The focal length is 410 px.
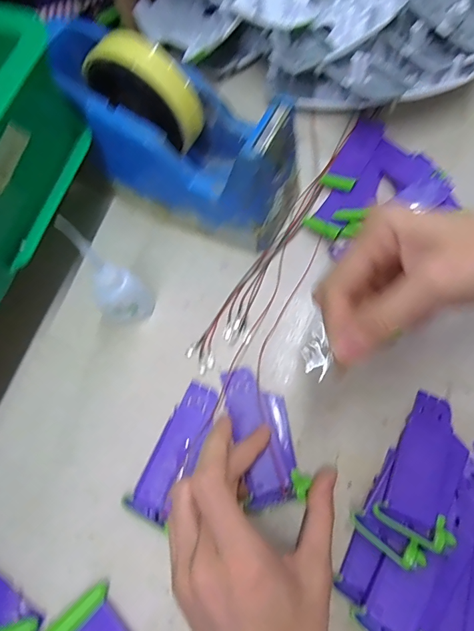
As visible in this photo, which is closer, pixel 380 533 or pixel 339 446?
pixel 380 533

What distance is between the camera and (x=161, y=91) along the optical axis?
25.5 centimetres

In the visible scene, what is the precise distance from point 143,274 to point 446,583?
278mm

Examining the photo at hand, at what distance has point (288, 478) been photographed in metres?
0.261

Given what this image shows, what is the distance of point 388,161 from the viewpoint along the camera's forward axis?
1.101ft

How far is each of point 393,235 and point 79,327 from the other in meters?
0.226

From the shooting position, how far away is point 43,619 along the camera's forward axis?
24.0 centimetres

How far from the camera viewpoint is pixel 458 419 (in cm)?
27.3

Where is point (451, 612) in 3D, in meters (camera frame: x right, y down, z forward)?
(0.117, 0.162, 0.225)

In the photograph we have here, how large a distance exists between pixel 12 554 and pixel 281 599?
0.555ft

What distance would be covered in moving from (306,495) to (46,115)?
0.928 ft

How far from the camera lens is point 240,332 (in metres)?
0.300

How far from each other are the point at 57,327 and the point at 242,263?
0.148 m

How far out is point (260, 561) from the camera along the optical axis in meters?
0.200

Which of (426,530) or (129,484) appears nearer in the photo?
(426,530)

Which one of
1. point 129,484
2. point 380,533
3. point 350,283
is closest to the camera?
point 350,283

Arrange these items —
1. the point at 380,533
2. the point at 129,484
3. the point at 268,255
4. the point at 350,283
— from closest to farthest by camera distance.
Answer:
the point at 350,283
the point at 380,533
the point at 129,484
the point at 268,255

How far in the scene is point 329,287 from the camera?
0.716 ft

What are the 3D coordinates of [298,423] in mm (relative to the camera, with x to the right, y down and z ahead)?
(41, 72, 276)

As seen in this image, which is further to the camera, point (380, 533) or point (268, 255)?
point (268, 255)

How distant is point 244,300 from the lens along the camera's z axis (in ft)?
1.015

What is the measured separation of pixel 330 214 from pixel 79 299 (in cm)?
20.5

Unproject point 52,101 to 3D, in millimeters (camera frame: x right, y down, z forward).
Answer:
(-113, -132, 254)
